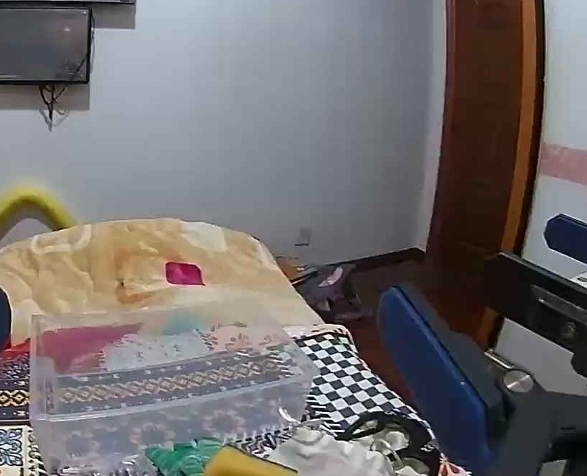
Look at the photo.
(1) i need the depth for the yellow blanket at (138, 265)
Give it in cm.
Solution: Around 94.1 cm.
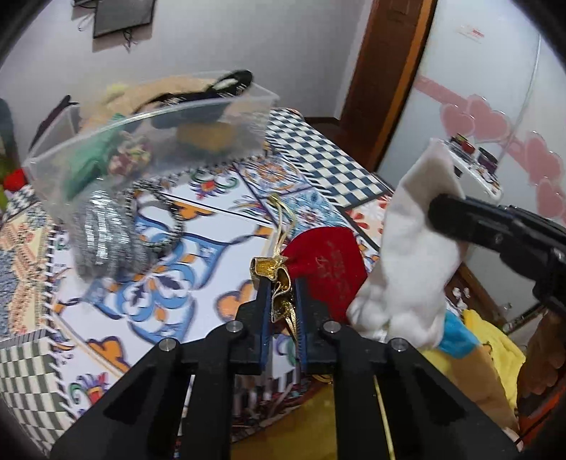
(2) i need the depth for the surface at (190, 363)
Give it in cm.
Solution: Around 6.2 cm.
